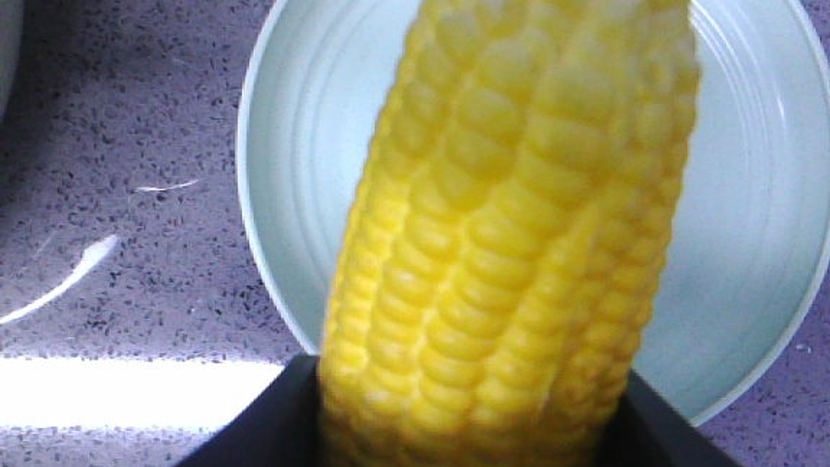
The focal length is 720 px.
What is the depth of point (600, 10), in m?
0.079
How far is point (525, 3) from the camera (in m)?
0.080
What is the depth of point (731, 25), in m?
0.247
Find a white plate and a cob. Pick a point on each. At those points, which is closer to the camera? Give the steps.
White plate: pixel (757, 221), depth ≈ 25.0 cm
Cob: pixel (505, 254), depth ≈ 8.7 cm
Depths: 8.7 < 25.0
Answer: cob
